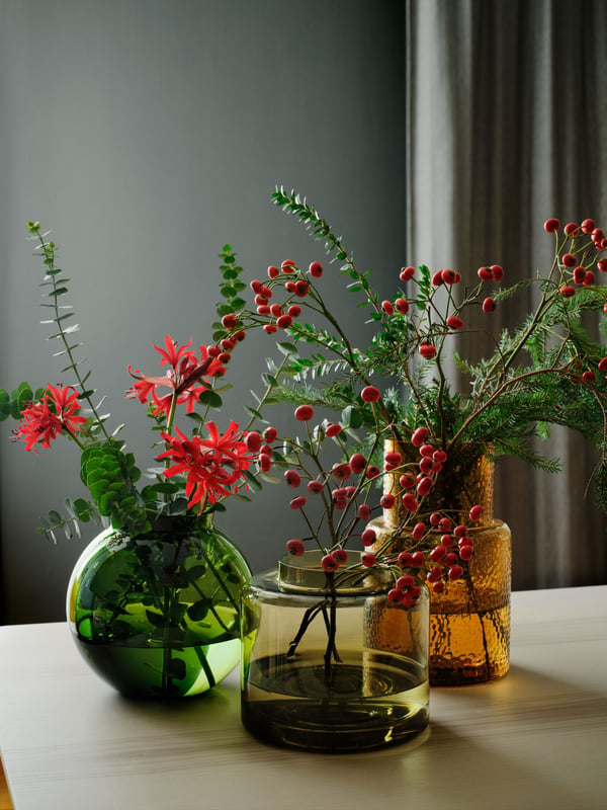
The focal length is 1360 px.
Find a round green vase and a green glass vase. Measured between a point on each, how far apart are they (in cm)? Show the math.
Round green vase: pixel (160, 608), depth ≈ 119.6 cm
Green glass vase: pixel (332, 659), depth ≈ 115.6 cm
Gap across the image ≈ 15.5 cm
Depth gap = 119.6 − 115.6 = 4.0 cm
Total distance = √(gap across the image² + depth gap²) = √(15.5² + 4.0²) = 16.0 cm
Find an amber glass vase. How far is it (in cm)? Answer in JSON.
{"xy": [481, 582], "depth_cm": 128.7}
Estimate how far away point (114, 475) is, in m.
1.184
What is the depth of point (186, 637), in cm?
120.5
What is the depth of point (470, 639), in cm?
129.9
